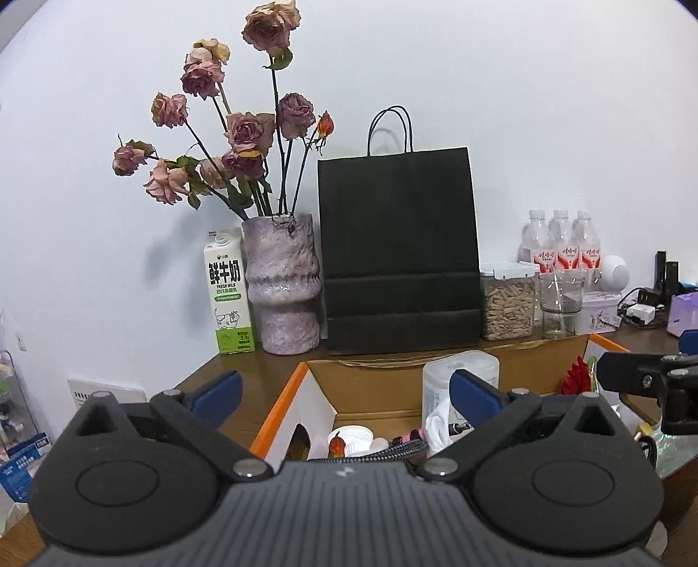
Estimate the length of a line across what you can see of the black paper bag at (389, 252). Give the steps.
True size ≈ 25.7 cm
Edges: (322, 257), (478, 247)
Size in the image = √((478 - 322)² + (257 - 247)²) = 156 px
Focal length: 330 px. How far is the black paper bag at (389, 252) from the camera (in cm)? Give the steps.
Distance = focal length × true size / size in the image = 330 × 25.7 / 156 = 54.4 cm
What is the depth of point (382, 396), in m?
0.333
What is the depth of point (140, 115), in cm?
63.8
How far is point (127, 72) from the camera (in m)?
0.617
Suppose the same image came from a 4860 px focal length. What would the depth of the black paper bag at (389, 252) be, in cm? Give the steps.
Distance = focal length × true size / size in the image = 4860 × 25.7 / 156 = 800.7 cm
